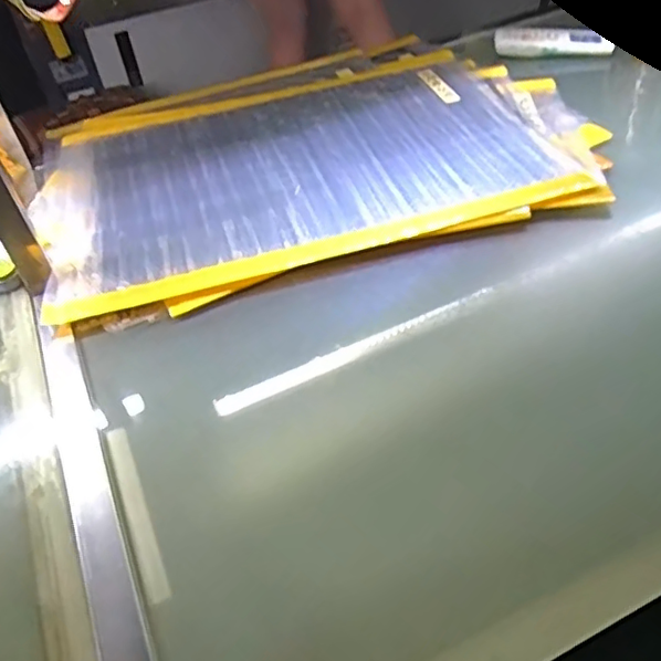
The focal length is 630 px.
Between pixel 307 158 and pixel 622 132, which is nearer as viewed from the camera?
pixel 307 158

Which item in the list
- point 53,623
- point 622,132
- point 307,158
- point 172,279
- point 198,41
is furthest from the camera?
point 198,41

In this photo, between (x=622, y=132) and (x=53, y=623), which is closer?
(x=53, y=623)

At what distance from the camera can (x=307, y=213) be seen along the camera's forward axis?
0.659m

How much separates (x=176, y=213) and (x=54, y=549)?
0.383 meters

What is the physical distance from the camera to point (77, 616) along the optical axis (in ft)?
1.285

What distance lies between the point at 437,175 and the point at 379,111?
0.175 m

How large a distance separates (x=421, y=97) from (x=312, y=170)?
0.208m

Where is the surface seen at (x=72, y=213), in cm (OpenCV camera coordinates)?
(-29.1, -13.1, 70.9)

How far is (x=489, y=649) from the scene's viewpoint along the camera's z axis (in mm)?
358

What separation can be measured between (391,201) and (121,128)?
412mm

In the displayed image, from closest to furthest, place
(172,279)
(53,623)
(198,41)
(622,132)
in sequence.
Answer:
(53,623), (172,279), (622,132), (198,41)

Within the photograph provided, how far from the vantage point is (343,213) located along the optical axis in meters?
0.650

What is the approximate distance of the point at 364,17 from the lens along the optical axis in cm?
140.1

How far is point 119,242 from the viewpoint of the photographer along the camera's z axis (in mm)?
655

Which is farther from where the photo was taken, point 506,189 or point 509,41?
point 509,41

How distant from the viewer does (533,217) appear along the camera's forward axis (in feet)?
2.084

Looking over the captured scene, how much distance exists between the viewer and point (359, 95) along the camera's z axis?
2.810ft

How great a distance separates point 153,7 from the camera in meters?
1.518

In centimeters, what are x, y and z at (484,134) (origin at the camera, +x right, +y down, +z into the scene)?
(18.2, -23.1, 74.1)

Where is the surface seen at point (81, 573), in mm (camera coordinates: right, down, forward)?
(-162, 158, 409)

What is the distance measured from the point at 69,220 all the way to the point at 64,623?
45.1 centimetres

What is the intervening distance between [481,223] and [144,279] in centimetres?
33.8
